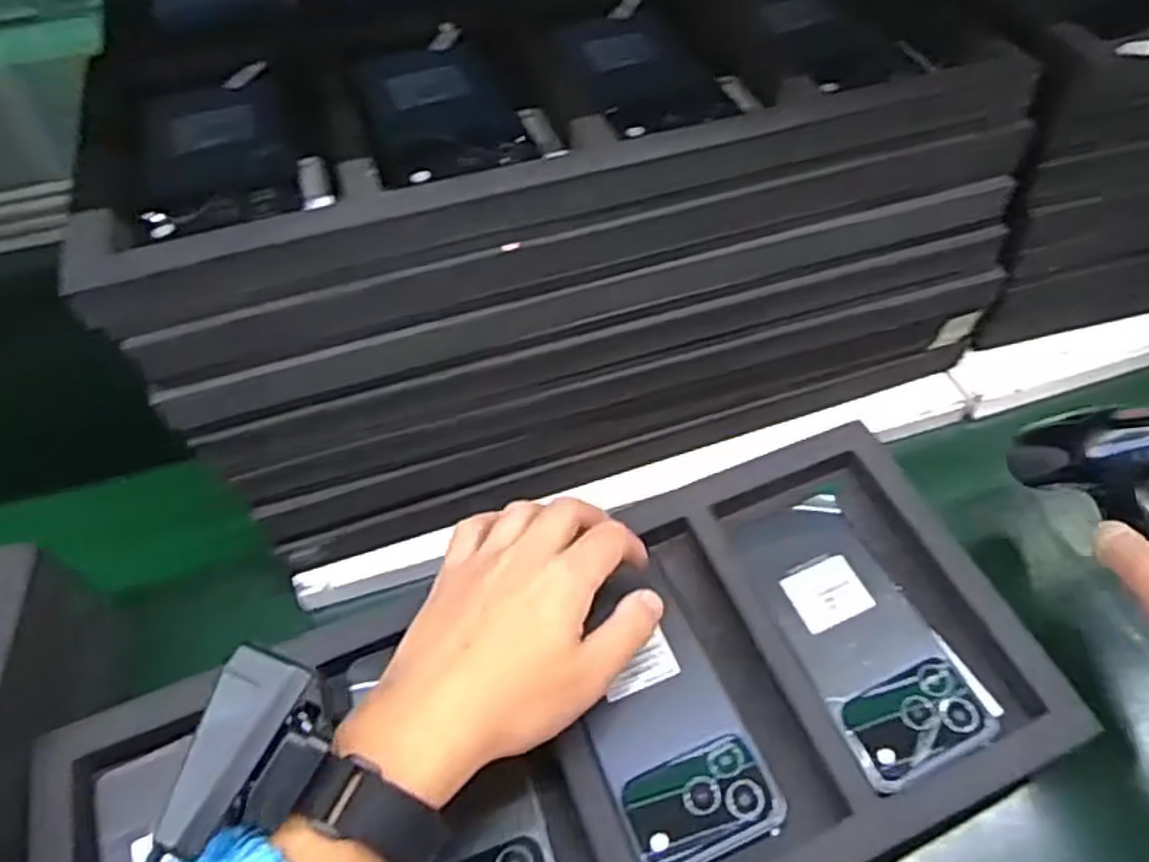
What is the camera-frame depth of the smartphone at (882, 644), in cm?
44.8
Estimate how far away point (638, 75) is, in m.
0.461
